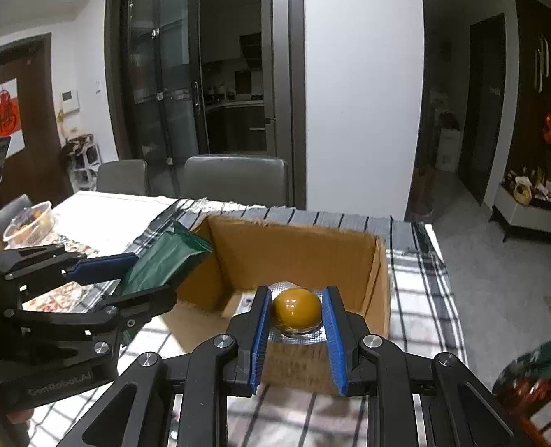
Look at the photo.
Operator: Kindly provide the distance between the spot at pixel (210, 320) and the silver blister @ (299, 338).
Robot: 12 centimetres.
Operator: Kindly provide the distance between the spot at pixel (492, 344) and the spot at pixel (249, 65).
Robot: 406 centimetres.
Operator: Kindly provide the distance between the spot at pixel (245, 67) and the spot at pixel (472, 259).
Robot: 366 centimetres.
Operator: Kindly provide the distance between the spot at pixel (330, 157) and the spot at pixel (245, 181).
Robot: 73 centimetres.
Operator: Depth comparison between the spot at pixel (245, 181) and the silver blister @ (299, 338): which is farther?
Robot: The spot at pixel (245, 181).
Operator: Of the spot at pixel (210, 320) and the spot at pixel (249, 65), which has the smaller depth?
Robot: The spot at pixel (210, 320).
Operator: Quick one: depth of the spot at pixel (492, 344)?
Robot: 83 centimetres.
